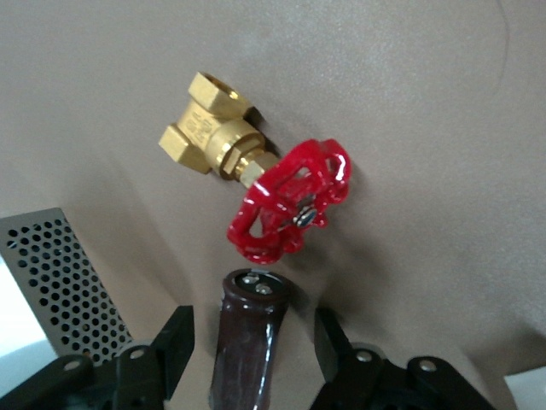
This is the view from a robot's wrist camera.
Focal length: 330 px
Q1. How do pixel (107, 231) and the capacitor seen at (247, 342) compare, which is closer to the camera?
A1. The capacitor seen at (247, 342)

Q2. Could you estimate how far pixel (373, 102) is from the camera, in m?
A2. 0.128 m

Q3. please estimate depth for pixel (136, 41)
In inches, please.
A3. 6.0 in

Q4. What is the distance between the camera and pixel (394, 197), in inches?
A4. 5.2 in

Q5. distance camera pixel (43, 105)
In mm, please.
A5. 175 mm

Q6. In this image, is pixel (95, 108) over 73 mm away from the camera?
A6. Yes

